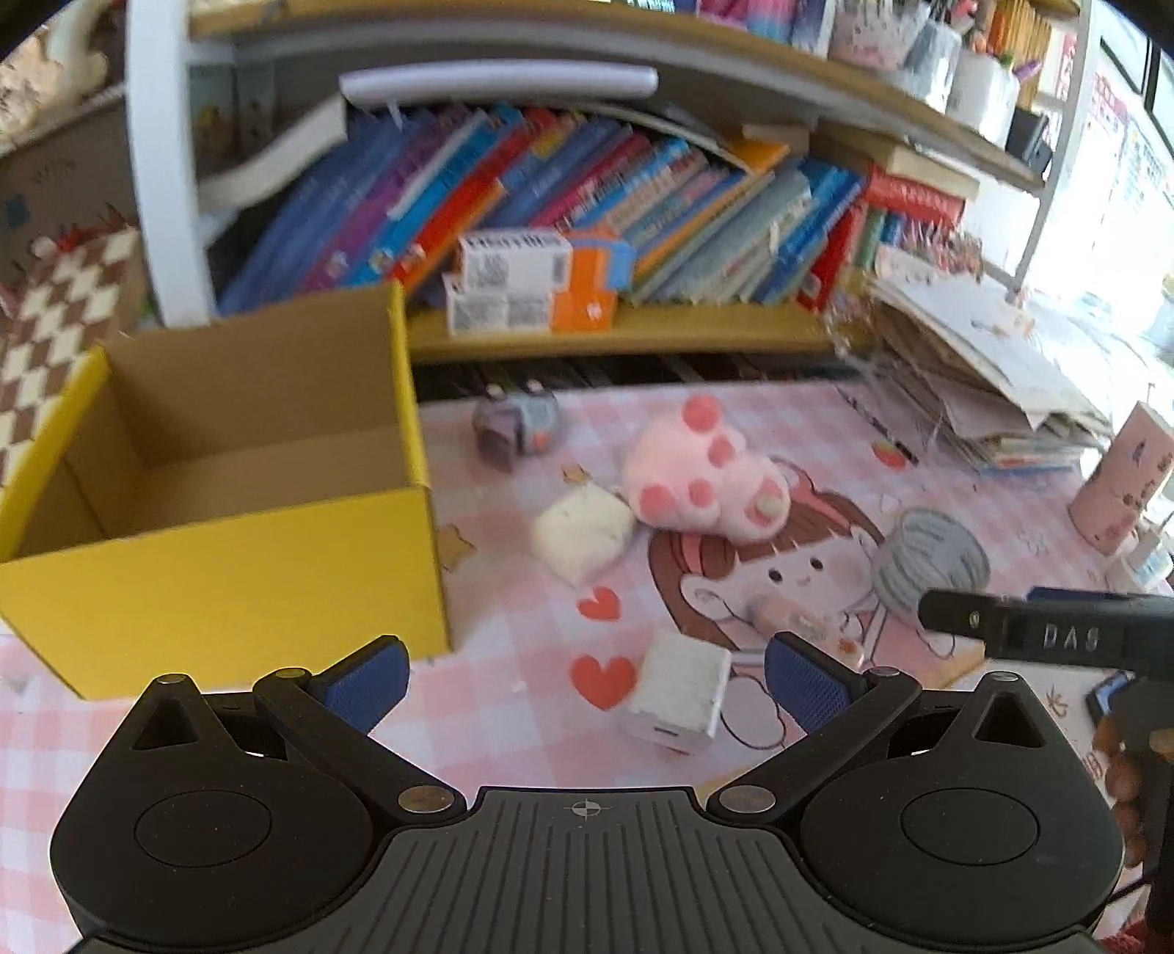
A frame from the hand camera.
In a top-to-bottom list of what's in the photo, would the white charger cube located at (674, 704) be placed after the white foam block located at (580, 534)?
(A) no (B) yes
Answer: B
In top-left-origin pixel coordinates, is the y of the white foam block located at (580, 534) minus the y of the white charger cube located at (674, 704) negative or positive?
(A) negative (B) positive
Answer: A
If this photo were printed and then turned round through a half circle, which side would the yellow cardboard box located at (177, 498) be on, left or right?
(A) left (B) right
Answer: B
